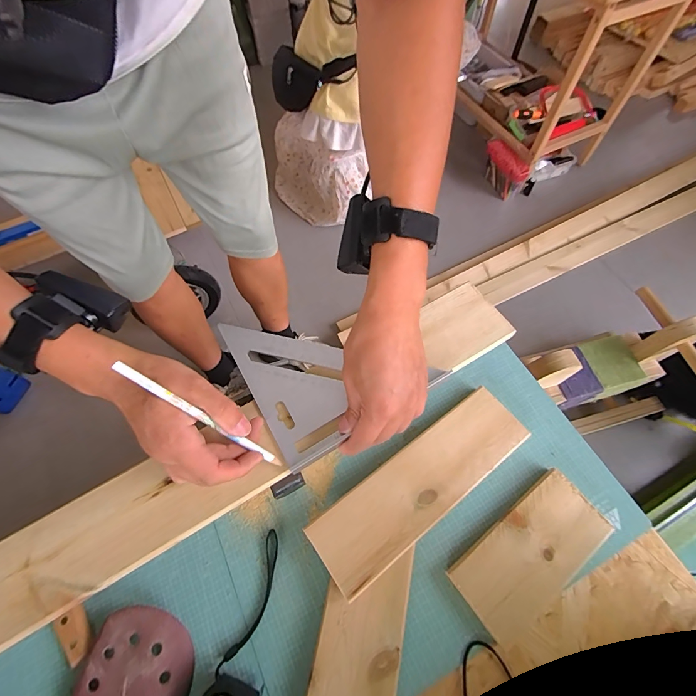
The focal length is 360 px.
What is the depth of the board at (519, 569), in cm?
39.7
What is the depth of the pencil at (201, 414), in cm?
30.2
